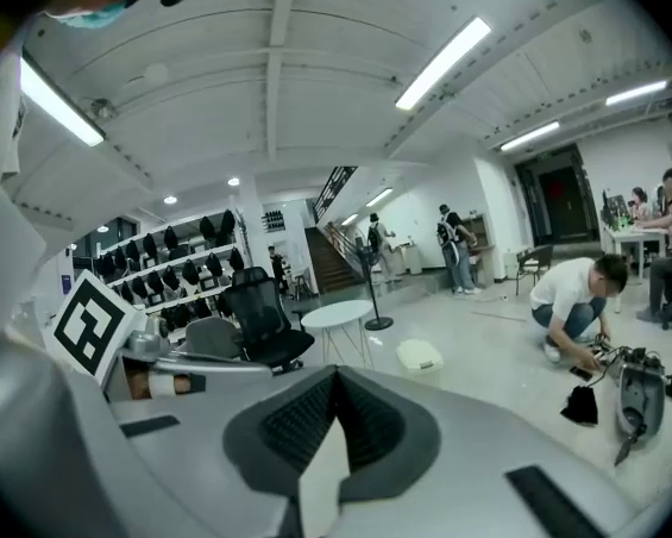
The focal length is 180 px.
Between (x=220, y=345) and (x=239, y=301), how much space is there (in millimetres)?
417

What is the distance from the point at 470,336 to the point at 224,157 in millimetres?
3843

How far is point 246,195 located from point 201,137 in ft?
3.223

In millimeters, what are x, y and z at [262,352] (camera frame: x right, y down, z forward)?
(-589, 659, 1282)

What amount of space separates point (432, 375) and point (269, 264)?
2.244 m

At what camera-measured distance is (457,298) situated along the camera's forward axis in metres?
2.594

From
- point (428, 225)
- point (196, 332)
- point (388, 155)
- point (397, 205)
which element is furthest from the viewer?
point (397, 205)

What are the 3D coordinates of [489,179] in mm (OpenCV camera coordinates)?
(3006, -1824, 2679)

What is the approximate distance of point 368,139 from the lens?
104.17 inches

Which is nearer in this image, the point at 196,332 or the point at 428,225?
the point at 196,332

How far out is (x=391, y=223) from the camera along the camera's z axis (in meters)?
5.202

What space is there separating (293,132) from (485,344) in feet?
10.996

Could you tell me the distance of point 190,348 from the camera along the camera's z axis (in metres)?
1.112

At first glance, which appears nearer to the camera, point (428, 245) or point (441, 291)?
point (441, 291)

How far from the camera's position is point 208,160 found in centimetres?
210.6

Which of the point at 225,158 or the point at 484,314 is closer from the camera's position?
the point at 484,314

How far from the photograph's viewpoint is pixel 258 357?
3.988 ft

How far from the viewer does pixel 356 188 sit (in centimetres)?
455.5

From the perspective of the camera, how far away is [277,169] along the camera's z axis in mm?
2523

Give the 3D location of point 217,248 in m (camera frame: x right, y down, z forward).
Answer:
(-1.269, -0.232, 1.723)

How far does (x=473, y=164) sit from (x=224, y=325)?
14.672ft

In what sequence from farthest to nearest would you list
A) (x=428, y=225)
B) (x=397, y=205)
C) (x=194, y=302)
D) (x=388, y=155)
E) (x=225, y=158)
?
(x=397, y=205)
(x=428, y=225)
(x=388, y=155)
(x=225, y=158)
(x=194, y=302)

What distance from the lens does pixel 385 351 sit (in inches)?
66.90
